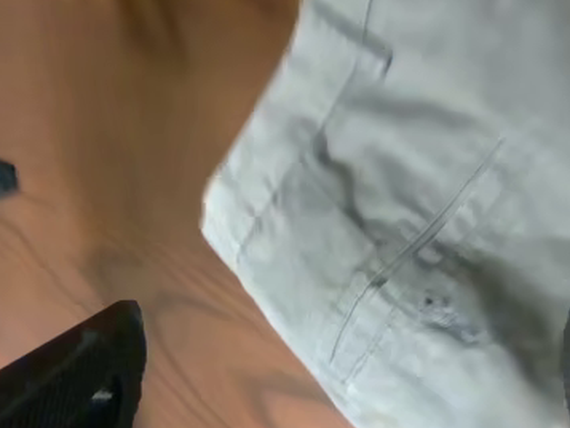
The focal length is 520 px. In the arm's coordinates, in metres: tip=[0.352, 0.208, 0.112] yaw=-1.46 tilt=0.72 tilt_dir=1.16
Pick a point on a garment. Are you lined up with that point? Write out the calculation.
Garment: at (553, 133)
Where the gripper would land if lowered vertically: (539, 238)
Gap right in the picture ≈ 0.003 m
Gap up in the picture ≈ 0.036 m
Picture right, in the arm's axes = (cos(yaw), sin(yaw)) = (cos(-1.46), sin(-1.46)) = (0.111, -0.994)
Picture up, in the arm's axes = (-sin(yaw), cos(yaw)) = (0.994, 0.111)
Move = gap right * picture right + gap up * picture up = 0.003 * (0.111, -0.994) + 0.036 * (0.994, 0.111) = (0.036, 0.001) m
Goal = tip + move = (0.352, 0.208) + (0.036, 0.001) = (0.388, 0.209) m
Distance to move = sqrt(0.036^2 + 0.001^2) = 0.036 m
Lined up (within 0.02 m)? 0.036 >= 0.02, so no
